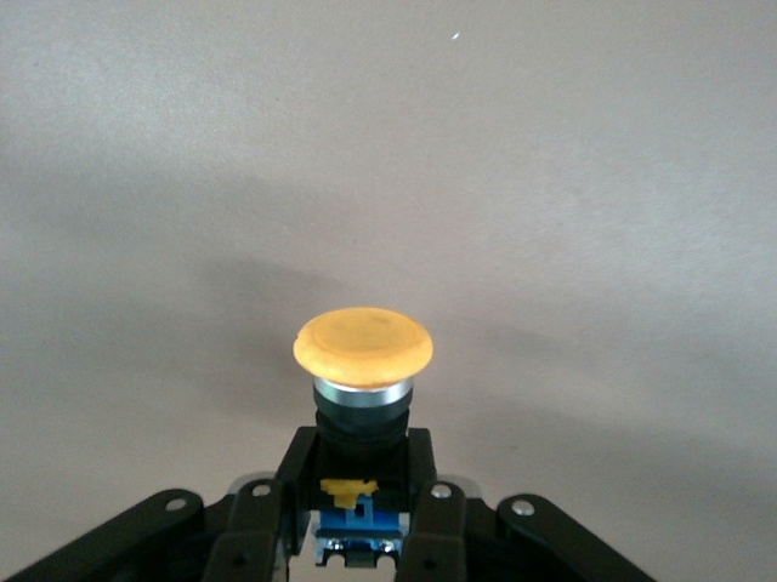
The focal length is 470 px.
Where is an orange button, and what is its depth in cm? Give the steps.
Location: (366, 348)
Endpoints: (294, 347), (432, 347)
Size in pixels = 432 - 294 = 138 px
Actual size ≈ 3.8 cm
Depth = focal length * actual size / size in pixels = 470 * 3.8 / 138 = 12.9 cm
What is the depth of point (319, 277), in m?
0.24
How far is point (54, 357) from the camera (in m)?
0.25
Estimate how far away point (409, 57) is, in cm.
21.7
